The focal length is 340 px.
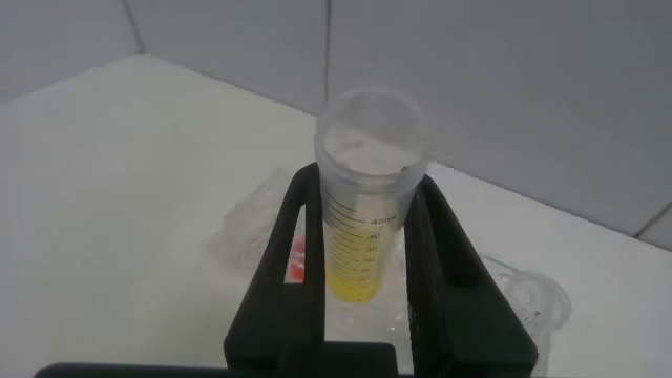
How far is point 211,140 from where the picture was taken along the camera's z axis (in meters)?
0.46

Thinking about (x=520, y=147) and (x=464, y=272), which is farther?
(x=520, y=147)

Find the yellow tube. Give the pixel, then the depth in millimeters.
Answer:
[362,225], 115 millimeters

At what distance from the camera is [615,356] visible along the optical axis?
0.915 ft

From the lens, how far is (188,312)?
28.6 centimetres

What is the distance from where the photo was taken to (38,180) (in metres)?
0.39

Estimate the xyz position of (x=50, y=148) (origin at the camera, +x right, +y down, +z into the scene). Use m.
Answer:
(-0.356, -0.056, 0.425)

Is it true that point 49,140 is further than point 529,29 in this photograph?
Yes

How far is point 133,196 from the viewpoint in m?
0.38

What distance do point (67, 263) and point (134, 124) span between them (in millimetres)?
227

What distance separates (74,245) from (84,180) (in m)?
0.10

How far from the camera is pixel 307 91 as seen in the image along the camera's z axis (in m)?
0.49

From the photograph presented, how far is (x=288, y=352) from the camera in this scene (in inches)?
2.57

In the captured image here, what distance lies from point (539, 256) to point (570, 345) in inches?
3.56

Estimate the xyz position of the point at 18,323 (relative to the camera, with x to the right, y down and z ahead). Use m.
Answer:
(-0.254, 0.106, 0.272)

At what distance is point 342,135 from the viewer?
11.5cm

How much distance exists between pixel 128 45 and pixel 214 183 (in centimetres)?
37.2

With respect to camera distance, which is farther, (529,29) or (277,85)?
(277,85)

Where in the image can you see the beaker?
(531, 299)
